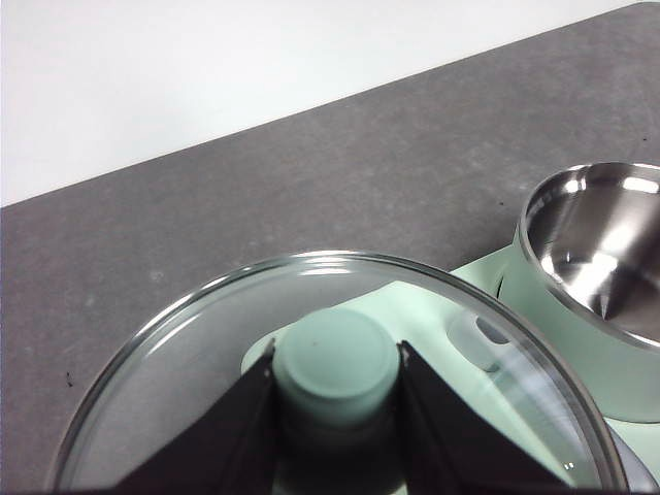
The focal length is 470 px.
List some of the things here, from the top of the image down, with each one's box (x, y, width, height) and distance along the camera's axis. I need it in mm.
1. green metal pot: [499, 163, 161, 260], 366 mm
2. light green tray: [241, 246, 419, 239], 175 mm

